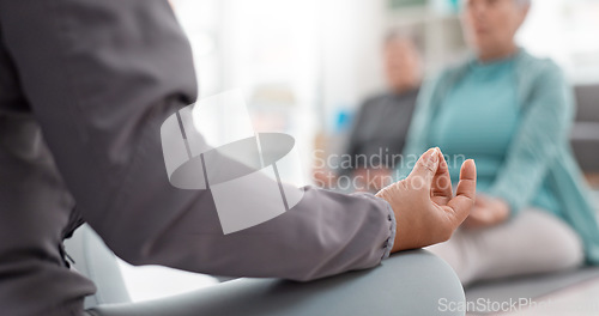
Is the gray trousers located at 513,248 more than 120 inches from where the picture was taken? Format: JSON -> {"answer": false}
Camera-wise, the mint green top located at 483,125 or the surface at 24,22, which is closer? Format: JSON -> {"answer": "surface at 24,22"}
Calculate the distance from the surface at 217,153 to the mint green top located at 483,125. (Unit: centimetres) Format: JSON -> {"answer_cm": 116.0}
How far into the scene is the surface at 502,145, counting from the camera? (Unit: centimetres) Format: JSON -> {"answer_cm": 238.0}
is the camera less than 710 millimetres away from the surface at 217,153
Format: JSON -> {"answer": false}
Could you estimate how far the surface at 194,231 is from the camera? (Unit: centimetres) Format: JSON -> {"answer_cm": 128.6}
